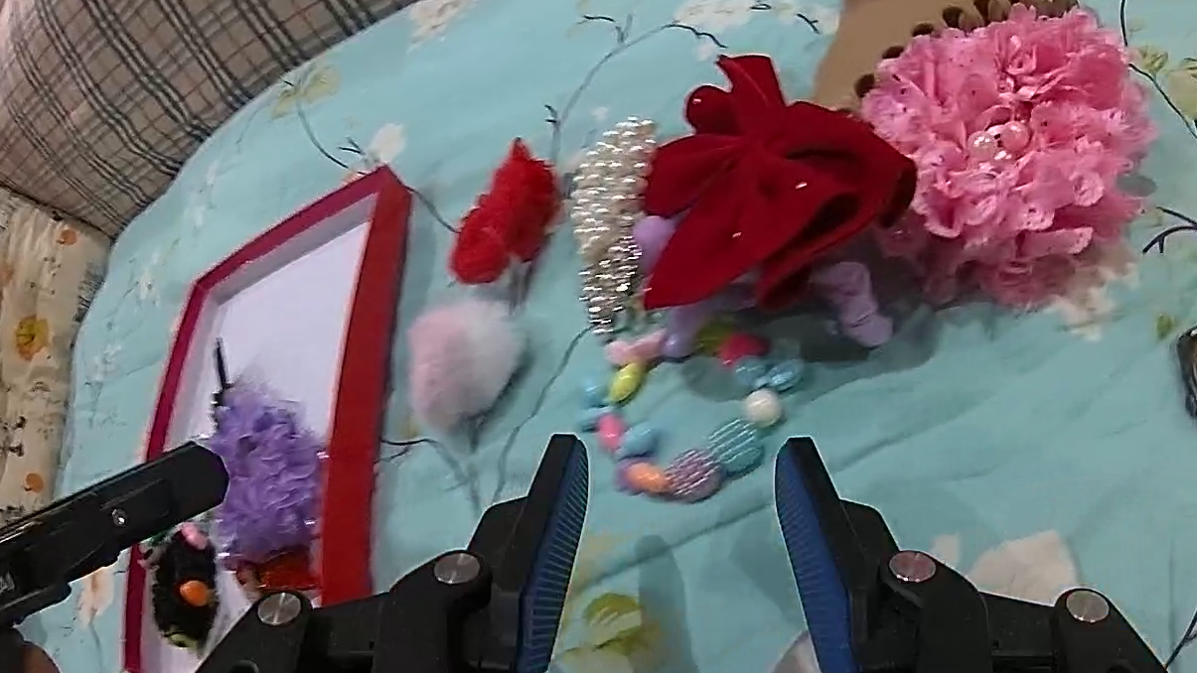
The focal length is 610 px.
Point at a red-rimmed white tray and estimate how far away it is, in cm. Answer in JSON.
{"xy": [382, 300], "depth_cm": 27.3}
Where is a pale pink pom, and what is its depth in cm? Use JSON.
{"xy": [462, 364], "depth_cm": 19.8}
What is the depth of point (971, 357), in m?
0.140
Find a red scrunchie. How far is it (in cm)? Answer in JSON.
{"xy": [507, 220], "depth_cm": 23.1}
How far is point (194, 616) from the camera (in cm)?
21.0
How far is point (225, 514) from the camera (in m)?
0.204
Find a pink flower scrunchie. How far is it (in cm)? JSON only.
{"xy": [1008, 151], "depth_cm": 12.9}
